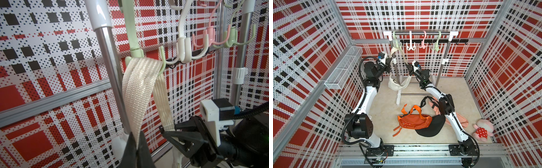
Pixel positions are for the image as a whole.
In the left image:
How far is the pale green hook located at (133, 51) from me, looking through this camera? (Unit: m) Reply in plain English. The z-distance from the camera to the pale green hook located at (133, 51) is 0.134m.
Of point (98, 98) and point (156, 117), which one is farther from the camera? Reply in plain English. Between point (156, 117) and point (98, 98), the object deeper in the scene is point (156, 117).
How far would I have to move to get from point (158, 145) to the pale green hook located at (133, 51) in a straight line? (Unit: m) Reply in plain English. The segment joining point (158, 145) and the pale green hook located at (133, 51) has a length of 0.631m.
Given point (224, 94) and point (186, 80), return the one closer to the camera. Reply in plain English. Point (224, 94) and point (186, 80) differ in depth, and the closer of them is point (186, 80).
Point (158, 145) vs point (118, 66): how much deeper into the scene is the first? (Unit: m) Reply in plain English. Relative to point (118, 66), point (158, 145) is further back by 0.473m.
